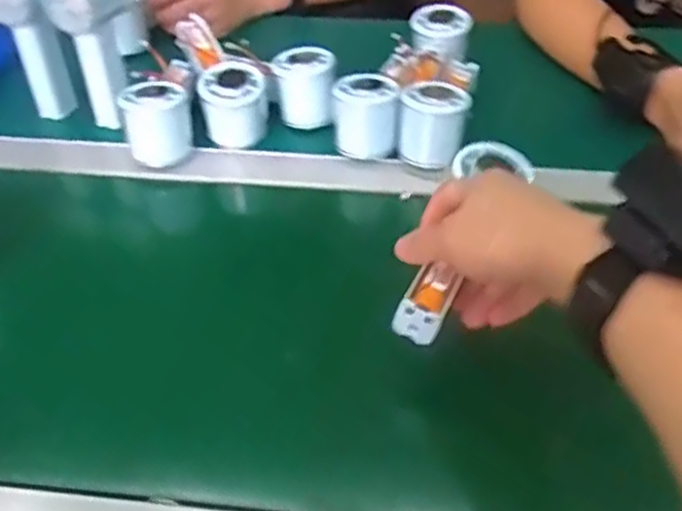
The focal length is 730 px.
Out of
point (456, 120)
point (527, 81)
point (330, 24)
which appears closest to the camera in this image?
point (456, 120)

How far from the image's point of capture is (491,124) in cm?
83.5

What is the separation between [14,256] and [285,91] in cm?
32.7

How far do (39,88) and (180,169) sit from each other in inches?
6.80

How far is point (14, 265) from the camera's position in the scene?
2.484 feet

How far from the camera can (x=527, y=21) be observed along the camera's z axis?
2.685ft

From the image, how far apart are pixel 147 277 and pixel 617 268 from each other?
2.101 feet

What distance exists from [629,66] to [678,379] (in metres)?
0.46

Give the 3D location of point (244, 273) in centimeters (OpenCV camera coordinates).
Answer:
(-12.6, 2.3, 96.1)

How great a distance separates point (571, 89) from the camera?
2.699 feet

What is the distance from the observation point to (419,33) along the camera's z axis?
74.3cm

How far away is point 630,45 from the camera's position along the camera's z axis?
675mm

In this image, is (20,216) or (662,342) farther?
(20,216)

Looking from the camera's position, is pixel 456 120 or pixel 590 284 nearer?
pixel 590 284

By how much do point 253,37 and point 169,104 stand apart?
294mm

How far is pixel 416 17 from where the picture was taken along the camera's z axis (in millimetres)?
746

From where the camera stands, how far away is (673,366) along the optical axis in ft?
0.95

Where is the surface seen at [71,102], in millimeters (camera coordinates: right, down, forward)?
(-265, -150, 726)

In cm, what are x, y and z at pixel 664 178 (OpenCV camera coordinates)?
(13.7, -3.3, 31.3)

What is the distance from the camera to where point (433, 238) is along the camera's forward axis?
0.45 m

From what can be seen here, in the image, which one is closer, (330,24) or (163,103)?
(163,103)

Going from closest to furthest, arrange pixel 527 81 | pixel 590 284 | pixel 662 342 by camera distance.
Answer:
pixel 662 342 → pixel 590 284 → pixel 527 81

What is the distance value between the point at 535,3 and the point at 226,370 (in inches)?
23.24
